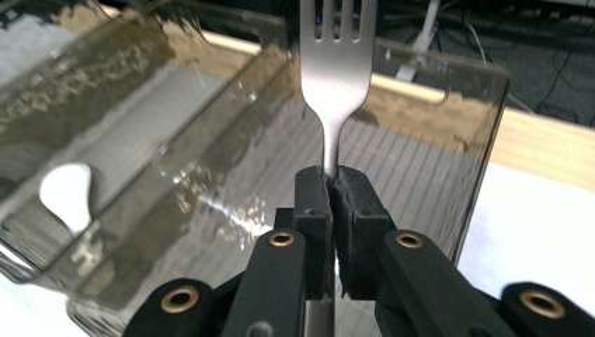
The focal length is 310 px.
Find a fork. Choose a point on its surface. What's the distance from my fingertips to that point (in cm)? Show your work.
Where the fingertips would meet: pixel (321, 186), depth ≈ 11.2 cm
Fork: pixel (336, 59), depth ≈ 8.2 cm
Ahead = object depth - fingertip depth = 8.2 - 11.2 = -3.0 cm
Right of the fingertips ≈ 0.2 cm
Down from the fingertips ≈ -3.6 cm
Total distance = √(ahead² + right² + down²) = √((-3.0)² + 0.2² + (-3.6)²) = 4.7 cm
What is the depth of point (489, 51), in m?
1.377
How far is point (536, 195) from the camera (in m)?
0.233
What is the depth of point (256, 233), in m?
0.236
